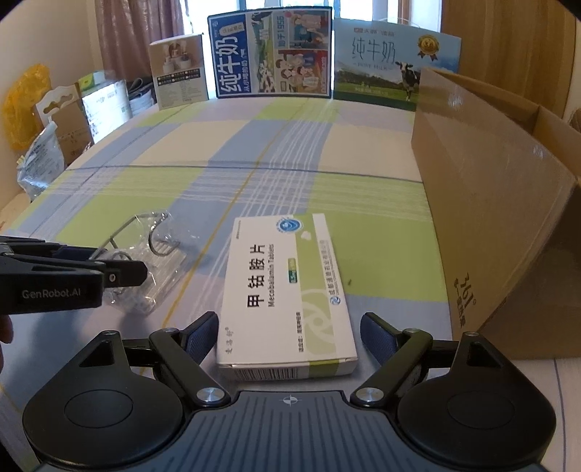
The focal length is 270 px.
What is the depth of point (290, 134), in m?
0.389
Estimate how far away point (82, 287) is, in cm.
10.5
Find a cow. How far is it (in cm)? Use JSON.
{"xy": [410, 77], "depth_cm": 44.5}
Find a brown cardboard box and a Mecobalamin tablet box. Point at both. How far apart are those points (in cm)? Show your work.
Brown cardboard box: pixel (499, 163), depth ≈ 10.8 cm
Mecobalamin tablet box: pixel (285, 325), depth ≈ 12.3 cm
Difference in the image plane ≈ 14.1 cm
Depth difference = 12.3 − 10.8 = 1.5 cm
Straight-line distance = √(difference in the image plane² + depth difference²) = √(14.1² + 1.5²) = 14.2 cm
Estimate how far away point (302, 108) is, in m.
0.492
